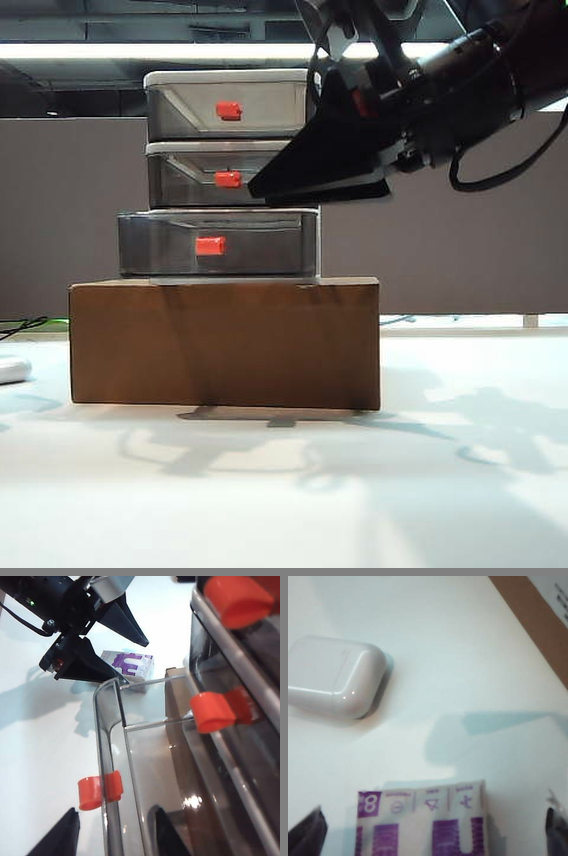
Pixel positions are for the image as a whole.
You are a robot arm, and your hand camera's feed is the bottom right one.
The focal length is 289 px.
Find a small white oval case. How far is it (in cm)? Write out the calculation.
Pixel: (329, 677)
Edges: (321, 714), (338, 639)
Apparent size = sqrt((338 - 321)**2 + (714 - 639)**2) = 77 px
Real size ~ 4.1 cm
Depth = focal length * real size / apparent size = 289 * 4.1 / 77 = 15.4 cm
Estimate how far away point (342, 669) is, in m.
0.15
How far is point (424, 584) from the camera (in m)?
0.19
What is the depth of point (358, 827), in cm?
10.7
